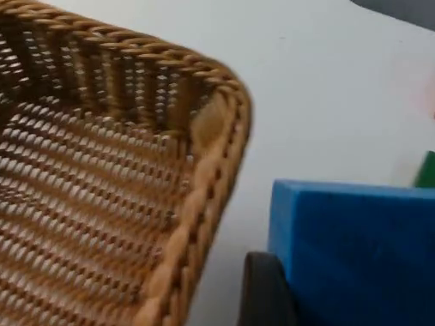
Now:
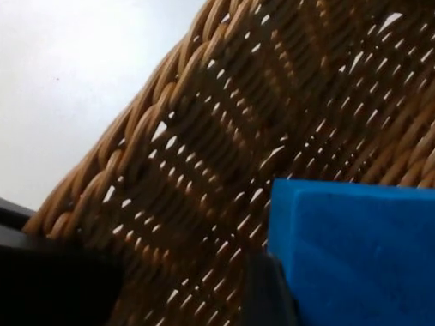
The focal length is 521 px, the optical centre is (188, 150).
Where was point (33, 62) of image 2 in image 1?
out of view
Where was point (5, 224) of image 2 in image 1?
out of view
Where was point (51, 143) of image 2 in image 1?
out of view
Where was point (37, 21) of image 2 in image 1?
out of view
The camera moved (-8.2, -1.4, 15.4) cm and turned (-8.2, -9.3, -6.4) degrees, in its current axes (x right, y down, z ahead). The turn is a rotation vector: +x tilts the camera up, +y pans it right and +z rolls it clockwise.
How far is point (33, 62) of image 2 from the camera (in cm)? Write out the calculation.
Same point in image 1: out of view, so can't triangulate
Estimated depth ≈ 37.9 cm
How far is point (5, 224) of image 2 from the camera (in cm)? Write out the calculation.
Same point in image 1: out of view, so can't triangulate
Estimated depth ≈ 13.8 cm
